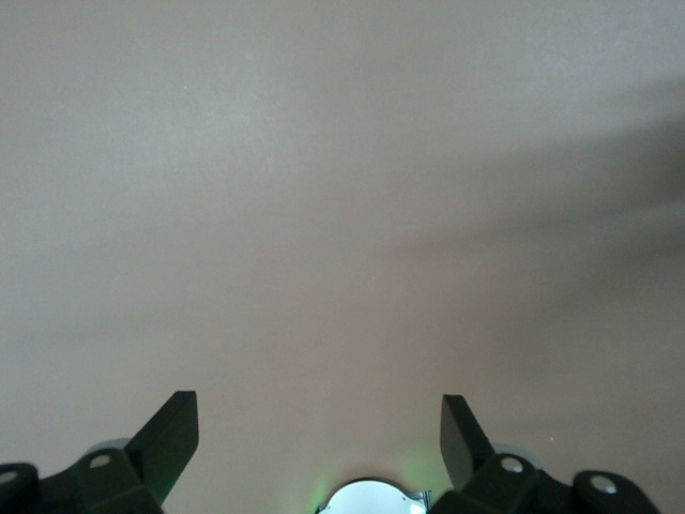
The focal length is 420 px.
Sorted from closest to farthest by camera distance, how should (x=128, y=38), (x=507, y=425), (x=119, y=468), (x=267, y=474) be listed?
1. (x=119, y=468)
2. (x=128, y=38)
3. (x=507, y=425)
4. (x=267, y=474)

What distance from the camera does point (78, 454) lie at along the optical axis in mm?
676

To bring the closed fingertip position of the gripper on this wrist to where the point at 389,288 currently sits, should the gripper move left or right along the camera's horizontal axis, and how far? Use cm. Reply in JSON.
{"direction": "right", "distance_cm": 7.0}

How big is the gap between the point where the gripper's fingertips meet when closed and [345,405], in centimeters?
49.6

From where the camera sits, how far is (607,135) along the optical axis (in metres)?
0.513

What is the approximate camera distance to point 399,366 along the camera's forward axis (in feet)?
2.009

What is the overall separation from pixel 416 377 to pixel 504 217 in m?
0.262

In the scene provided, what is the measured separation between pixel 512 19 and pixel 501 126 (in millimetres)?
120

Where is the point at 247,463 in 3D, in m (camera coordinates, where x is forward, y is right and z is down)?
(0.671, -0.160, 0.328)

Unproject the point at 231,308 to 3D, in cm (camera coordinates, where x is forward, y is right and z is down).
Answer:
(59.6, -16.4, 6.8)

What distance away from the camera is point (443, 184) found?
537 millimetres

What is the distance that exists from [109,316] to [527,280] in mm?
600

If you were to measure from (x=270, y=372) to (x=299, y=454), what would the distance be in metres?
0.154

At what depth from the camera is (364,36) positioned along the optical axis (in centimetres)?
49.1

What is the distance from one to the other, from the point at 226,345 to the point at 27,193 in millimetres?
340

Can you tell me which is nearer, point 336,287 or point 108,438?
point 336,287

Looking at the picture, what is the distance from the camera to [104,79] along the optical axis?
51.4cm

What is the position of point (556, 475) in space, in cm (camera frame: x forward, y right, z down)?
(65.6, 33.6, 34.2)

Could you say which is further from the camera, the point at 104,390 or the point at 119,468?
the point at 104,390

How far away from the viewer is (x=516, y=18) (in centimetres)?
48.0

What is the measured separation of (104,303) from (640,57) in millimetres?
772

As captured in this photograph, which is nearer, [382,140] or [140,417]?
[382,140]

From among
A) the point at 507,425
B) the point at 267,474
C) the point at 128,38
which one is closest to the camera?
the point at 128,38

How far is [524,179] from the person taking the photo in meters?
0.532

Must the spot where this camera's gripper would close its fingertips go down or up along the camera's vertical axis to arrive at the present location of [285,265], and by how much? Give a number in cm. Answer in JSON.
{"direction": "up", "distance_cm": 5.8}

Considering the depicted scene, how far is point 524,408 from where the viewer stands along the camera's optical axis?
625 mm

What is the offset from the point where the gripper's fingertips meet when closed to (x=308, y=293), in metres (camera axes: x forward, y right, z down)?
(0.421, -0.042, -0.017)
